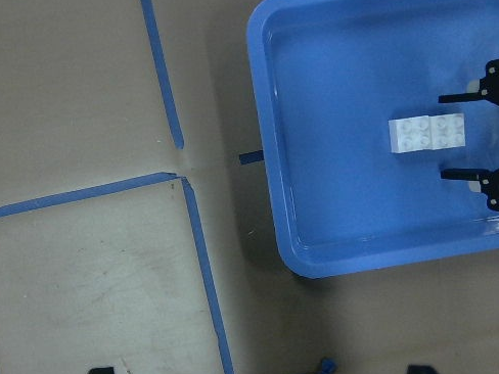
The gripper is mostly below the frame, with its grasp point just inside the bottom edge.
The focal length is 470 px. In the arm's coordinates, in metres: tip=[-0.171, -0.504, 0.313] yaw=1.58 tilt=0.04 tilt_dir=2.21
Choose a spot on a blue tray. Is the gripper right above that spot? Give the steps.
Blue tray: at (350, 56)
Where the gripper would land: (230, 230)
Error right in the image ≈ 0.120 m
Error up in the image ≈ 0.169 m
Image right, in the arm's axes = (cos(yaw), sin(yaw)) = (cos(1.58), sin(1.58)) = (-0.009, 1.000)
Image up, in the arm's axes = (-sin(yaw), cos(yaw)) = (-1.000, -0.009)
Move = error right · image right + error up · image up = 0.120 · (-0.009, 1.000) + 0.169 · (-1.000, -0.009) = (-0.170, 0.118) m
Goal = tip + move = (-0.171, -0.504) + (-0.170, 0.118) = (-0.341, -0.386) m
Length of the move = √((-0.170)² + 0.118²) = 0.207 m
Lined up (within 0.02 m)? 0.207 ≥ 0.02, so no
